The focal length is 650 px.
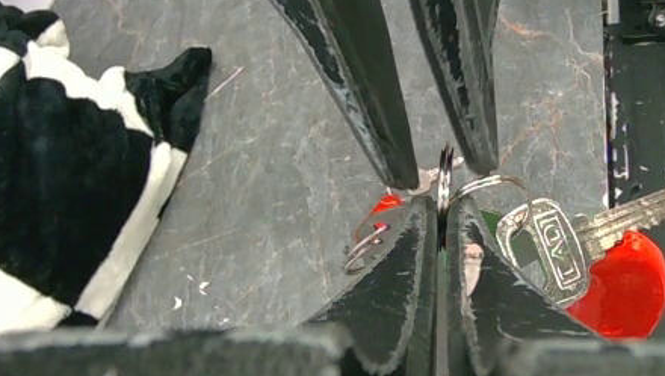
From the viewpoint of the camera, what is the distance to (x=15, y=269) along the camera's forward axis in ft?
1.70

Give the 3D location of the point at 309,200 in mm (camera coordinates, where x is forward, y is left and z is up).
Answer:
(580, 18, -10)

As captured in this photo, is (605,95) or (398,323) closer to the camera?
(398,323)

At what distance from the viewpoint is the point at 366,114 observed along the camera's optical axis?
0.422ft

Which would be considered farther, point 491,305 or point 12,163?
point 12,163

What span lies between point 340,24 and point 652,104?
1.471 ft

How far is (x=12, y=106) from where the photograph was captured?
53.9 centimetres

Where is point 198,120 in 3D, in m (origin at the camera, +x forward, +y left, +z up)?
(0.680, 0.129, 0.069)

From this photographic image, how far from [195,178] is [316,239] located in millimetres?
154

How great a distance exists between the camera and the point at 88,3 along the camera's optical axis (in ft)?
2.88

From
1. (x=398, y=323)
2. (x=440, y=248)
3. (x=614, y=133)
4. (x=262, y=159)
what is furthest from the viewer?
(x=262, y=159)

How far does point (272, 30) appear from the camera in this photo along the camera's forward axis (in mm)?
715

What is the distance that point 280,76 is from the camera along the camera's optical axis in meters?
0.68

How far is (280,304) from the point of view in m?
0.54

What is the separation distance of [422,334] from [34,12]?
669 mm

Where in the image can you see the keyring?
(446, 175)

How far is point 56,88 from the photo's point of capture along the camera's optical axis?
0.57m
